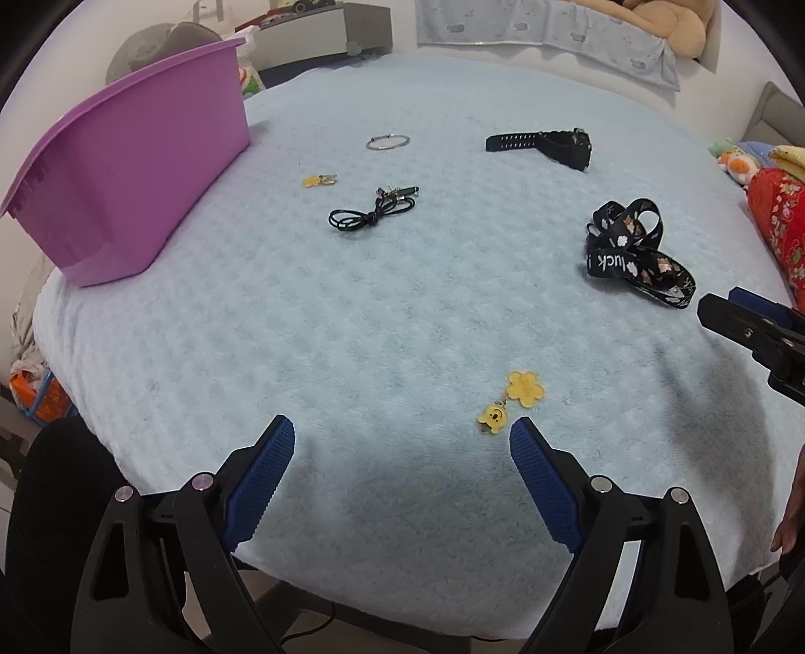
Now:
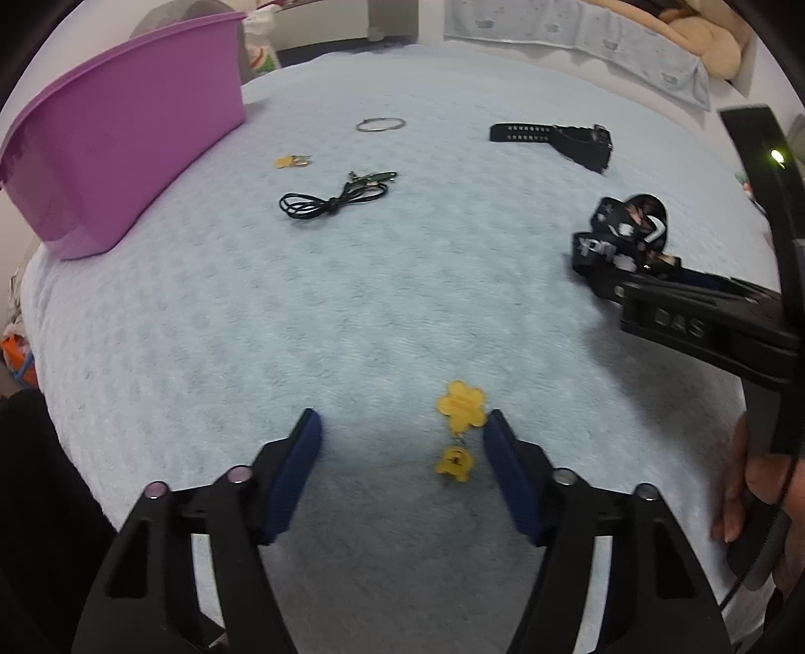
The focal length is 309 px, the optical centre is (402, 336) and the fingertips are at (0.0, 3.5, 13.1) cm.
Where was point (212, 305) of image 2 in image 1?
[284, 307]
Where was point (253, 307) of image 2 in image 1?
[326, 305]
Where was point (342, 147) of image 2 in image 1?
[361, 166]
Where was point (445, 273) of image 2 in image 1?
[477, 268]
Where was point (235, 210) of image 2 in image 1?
[279, 226]
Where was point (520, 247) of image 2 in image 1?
[528, 242]
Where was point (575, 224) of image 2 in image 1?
[568, 219]
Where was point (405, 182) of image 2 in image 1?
[426, 195]
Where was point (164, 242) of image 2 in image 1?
[211, 259]
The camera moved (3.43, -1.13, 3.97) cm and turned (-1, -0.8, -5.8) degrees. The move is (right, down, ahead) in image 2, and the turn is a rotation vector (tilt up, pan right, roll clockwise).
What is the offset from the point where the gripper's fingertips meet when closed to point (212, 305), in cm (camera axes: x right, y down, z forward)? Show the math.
Same point in image 1: (284, 307)
Lens distortion: too large to triangulate
Depth ~ 14.4 cm
Right of the camera ~ -10.3 cm
Down from the camera ~ -1.7 cm
From the fingertips = (right, down, depth) - fingertips = (-10.3, -1.7, 14.4) - (0.0, 3.5, 13.1) = (-10.3, -5.2, 1.3) cm
Would closing now pinch that exact spot? no
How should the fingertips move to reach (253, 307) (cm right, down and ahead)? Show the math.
Same point in image 1: (326, 305)
Lens distortion: too large to triangulate
Depth ~ 14.2 cm
Right of the camera ~ -7.5 cm
Down from the camera ~ -1.5 cm
From the fingertips = (right, down, depth) - fingertips = (-7.5, -1.5, 14.2) - (0.0, 3.5, 13.1) = (-7.5, -5.0, 1.1) cm
Would closing now pinch that exact spot? no
